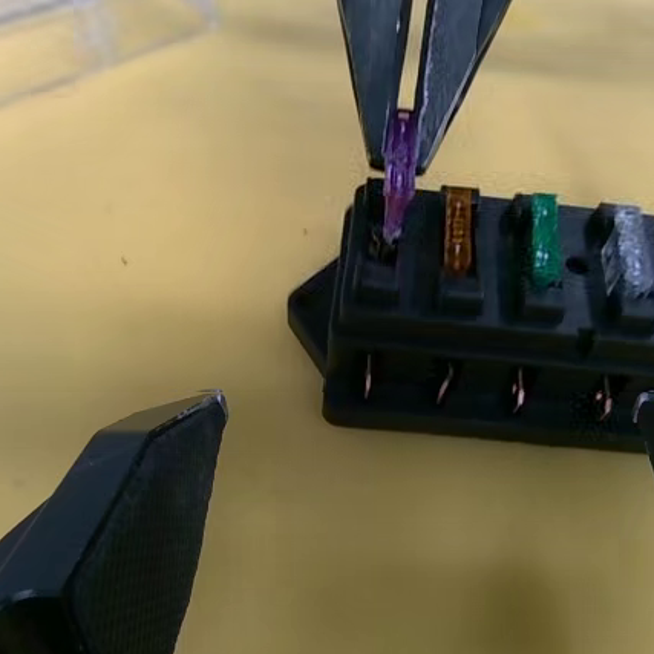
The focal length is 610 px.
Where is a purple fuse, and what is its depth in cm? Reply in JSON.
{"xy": [402, 129], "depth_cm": 10.1}
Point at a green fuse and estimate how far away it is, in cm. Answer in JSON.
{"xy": [542, 259], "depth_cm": 11.0}
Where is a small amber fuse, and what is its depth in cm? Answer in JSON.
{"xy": [457, 264], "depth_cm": 10.9}
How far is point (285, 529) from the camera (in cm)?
11.0
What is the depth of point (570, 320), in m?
0.111
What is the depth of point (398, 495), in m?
0.118
